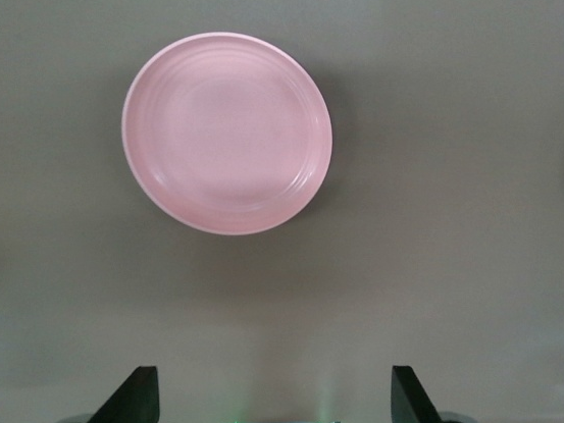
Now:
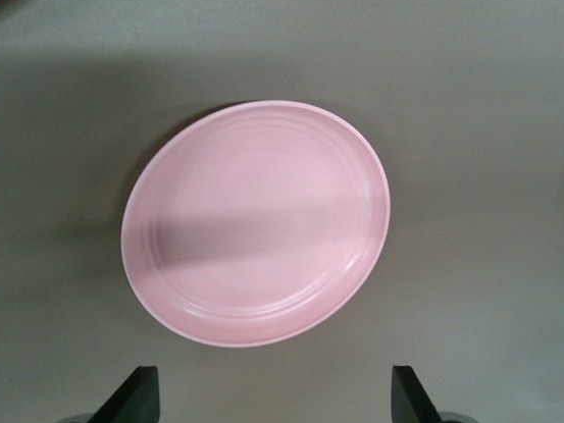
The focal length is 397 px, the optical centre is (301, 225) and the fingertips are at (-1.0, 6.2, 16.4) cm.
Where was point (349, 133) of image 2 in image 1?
[285, 59]
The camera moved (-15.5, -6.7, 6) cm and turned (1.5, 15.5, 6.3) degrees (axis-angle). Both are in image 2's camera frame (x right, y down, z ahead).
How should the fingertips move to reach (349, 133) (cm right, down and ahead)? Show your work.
Match in image 1: (285, 59)
Lens distortion: small
Without the rotation = (285, 59) rotated by (-1.5, -15.5, -6.3) degrees = (156, 71)
Disparity in x = 156 − 349 = -193 px
Pixels from centre = 156 − 301 = -145 px
Depth = (focal length × move right − pixels from centre × move ahead) ÷ disparity = (397 × (-15.5) − (-145) × 6) ÷ (-193) = (-6153.5 − (-870)) ÷ (-193) = -5283.5 ÷ (-193) = 27.4 cm
Right of the camera = (x − centre x) × depth ÷ focal length = (349 − 301) × 27.4 ÷ 397 = 3.3 cm
Down from the camera = (y − centre y) × depth ÷ focal length = (133 − 225) × 27.4 ÷ 397 = -6.3 cm
Offset = (right, down, depth) − fingertips = (3.3, -6.3, 27.4) − (-1.0, 6.2, 16.4) = (4.3, -12.5, 11.0) cm
Would closing now pinch that exact spot? no
